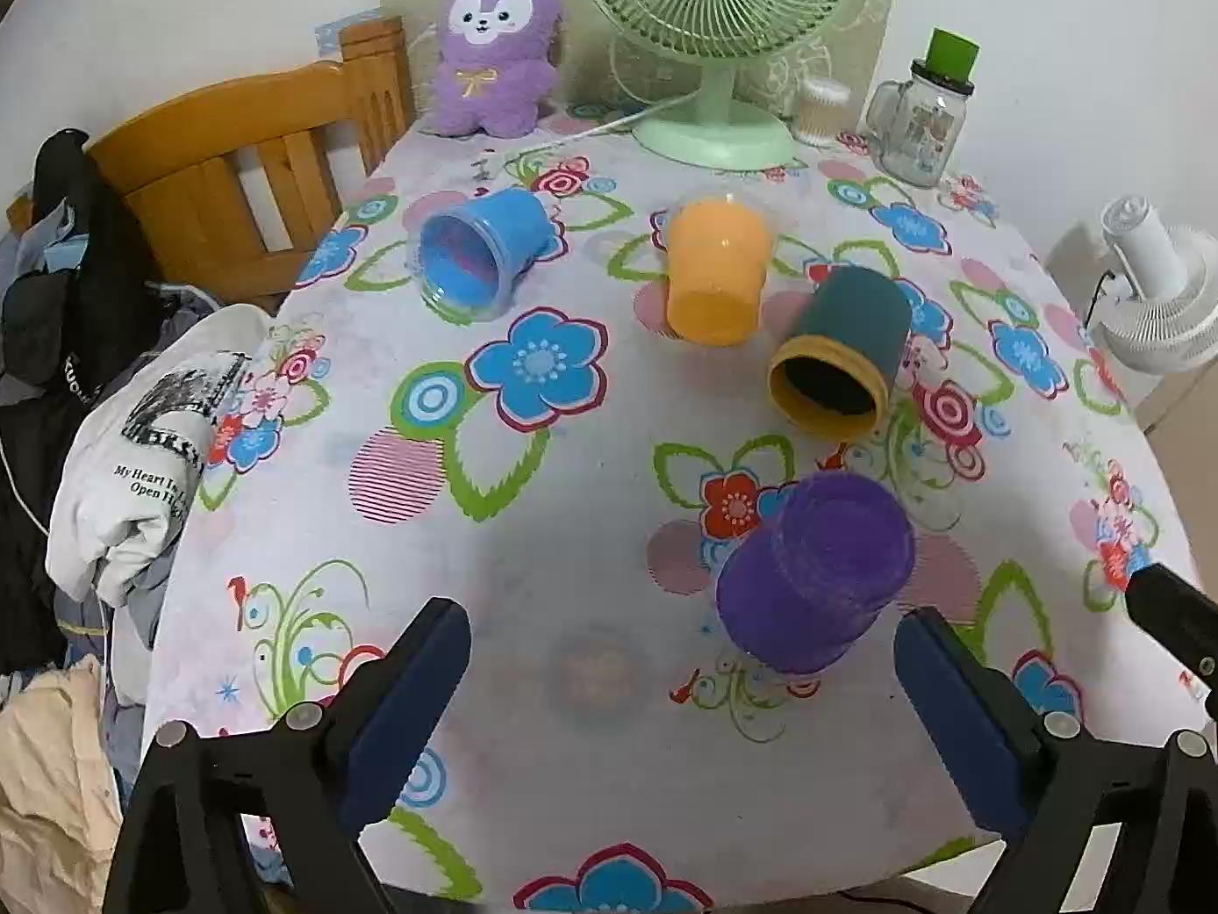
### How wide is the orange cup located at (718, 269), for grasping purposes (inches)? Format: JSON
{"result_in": 2.4}

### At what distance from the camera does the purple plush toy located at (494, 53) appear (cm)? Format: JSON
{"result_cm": 40.8}

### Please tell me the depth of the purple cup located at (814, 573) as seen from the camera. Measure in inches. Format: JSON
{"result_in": 6.7}

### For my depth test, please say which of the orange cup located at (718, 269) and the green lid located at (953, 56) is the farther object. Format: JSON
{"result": "green lid"}

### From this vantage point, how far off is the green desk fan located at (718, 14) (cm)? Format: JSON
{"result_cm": 31.9}

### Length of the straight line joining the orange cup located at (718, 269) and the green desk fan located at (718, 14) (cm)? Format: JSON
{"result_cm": 23.9}

